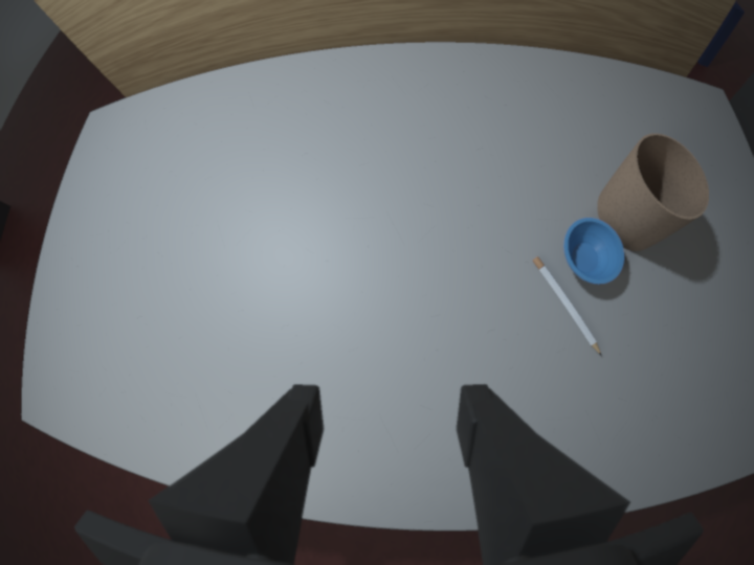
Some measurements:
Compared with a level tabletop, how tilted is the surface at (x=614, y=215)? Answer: around 88 degrees
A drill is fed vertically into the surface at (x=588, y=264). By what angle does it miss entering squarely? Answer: around 0 degrees
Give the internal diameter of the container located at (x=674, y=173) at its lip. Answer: around 10.4 cm
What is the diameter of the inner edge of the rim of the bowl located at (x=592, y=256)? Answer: around 7.2 cm
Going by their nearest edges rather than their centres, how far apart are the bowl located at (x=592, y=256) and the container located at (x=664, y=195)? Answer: around 1.0 cm
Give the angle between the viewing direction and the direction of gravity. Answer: around 16 degrees
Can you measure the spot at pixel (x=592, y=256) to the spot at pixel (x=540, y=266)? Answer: around 7.4 cm
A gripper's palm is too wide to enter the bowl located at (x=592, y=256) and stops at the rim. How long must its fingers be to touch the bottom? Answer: around 2.9 cm
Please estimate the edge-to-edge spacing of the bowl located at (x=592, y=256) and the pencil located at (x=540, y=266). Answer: around 2.3 cm
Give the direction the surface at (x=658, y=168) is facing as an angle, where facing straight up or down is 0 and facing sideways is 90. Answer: around 89 degrees
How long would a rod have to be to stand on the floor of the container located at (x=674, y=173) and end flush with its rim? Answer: around 11.2 cm
